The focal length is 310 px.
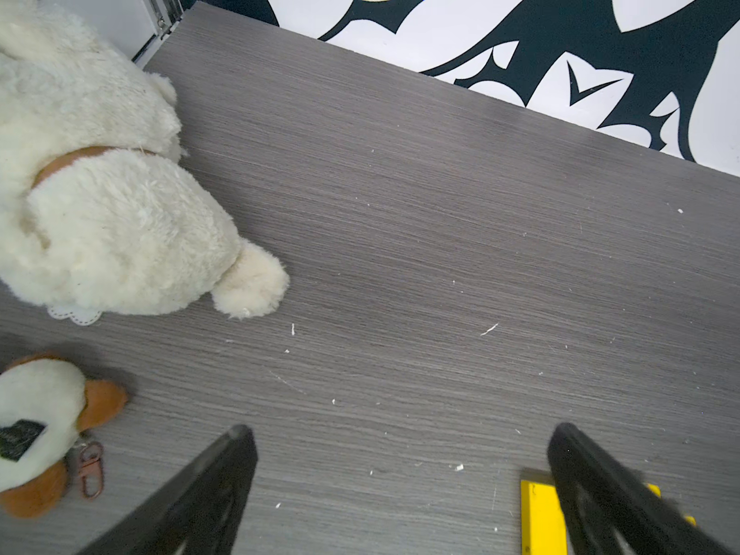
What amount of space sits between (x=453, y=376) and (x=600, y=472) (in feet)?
0.723

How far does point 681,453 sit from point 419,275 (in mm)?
296

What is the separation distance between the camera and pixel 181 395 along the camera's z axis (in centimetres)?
25.4

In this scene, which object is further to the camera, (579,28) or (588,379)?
(579,28)

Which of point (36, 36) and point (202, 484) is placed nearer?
point (202, 484)

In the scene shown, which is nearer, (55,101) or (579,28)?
(55,101)

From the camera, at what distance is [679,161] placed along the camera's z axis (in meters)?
0.457

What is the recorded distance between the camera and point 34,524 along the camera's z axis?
219mm

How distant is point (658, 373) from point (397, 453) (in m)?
0.290

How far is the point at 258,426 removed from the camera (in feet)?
0.825

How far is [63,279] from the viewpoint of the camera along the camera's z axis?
190mm

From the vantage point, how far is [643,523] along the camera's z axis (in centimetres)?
5.5

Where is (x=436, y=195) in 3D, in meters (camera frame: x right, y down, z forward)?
(0.081, -0.092, 0.364)

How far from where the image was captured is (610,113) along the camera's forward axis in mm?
456

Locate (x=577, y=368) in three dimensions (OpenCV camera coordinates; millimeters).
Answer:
(209, 85, 298)

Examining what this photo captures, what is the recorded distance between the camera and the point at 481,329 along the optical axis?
0.302 meters

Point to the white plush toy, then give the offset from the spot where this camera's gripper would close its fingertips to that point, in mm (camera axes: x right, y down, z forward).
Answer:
(88, 216), offset (-171, -81, 97)

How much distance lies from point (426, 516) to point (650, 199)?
48.8 cm
